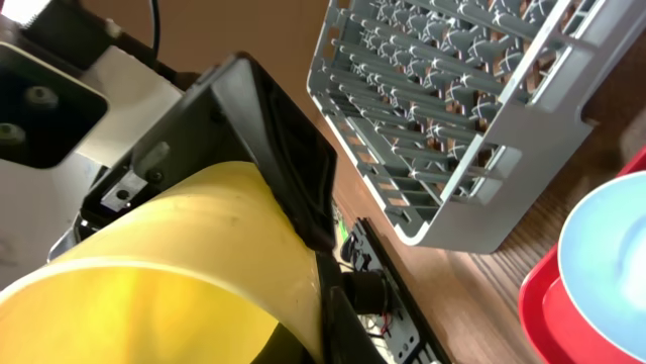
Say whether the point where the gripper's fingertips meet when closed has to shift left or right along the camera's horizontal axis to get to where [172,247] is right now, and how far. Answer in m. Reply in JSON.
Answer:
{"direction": "left", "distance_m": 0.028}

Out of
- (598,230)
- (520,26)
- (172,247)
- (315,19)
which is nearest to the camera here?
(172,247)

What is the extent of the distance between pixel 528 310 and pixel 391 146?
0.293 m

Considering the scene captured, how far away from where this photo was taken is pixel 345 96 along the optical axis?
2.129ft

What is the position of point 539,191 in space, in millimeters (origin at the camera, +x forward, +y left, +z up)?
(311, -211, -10)

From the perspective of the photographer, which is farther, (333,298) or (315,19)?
(315,19)

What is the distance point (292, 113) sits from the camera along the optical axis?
0.137 m

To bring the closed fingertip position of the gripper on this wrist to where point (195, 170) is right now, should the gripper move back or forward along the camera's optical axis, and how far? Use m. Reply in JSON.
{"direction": "forward", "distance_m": 0.053}

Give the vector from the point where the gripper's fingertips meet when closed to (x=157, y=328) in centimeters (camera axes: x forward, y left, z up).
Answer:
(1.2, 5.3, -1.3)

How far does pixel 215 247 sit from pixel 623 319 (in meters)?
0.297

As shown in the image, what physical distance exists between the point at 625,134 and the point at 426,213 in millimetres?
190

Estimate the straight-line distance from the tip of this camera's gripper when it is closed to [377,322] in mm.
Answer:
442

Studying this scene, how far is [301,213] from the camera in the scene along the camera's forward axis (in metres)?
0.099

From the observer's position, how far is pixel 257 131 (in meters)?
0.110

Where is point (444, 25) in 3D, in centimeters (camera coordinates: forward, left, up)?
(44.1, -16.9, 21.0)

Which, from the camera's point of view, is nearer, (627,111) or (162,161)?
(162,161)

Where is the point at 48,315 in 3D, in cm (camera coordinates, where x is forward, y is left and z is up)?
(7.7, 6.4, -3.2)

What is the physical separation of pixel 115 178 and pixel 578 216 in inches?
11.83

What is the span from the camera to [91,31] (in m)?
0.124

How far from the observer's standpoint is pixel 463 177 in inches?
11.93

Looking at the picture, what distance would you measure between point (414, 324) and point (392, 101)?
333mm

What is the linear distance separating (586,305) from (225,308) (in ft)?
0.852

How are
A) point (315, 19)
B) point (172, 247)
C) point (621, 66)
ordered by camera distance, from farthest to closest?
point (315, 19) > point (621, 66) > point (172, 247)

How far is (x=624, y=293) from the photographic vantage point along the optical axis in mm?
241

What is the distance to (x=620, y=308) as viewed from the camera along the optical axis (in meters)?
0.235

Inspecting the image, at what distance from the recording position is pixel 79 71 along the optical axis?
12.2cm

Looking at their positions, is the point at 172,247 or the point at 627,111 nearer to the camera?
the point at 172,247
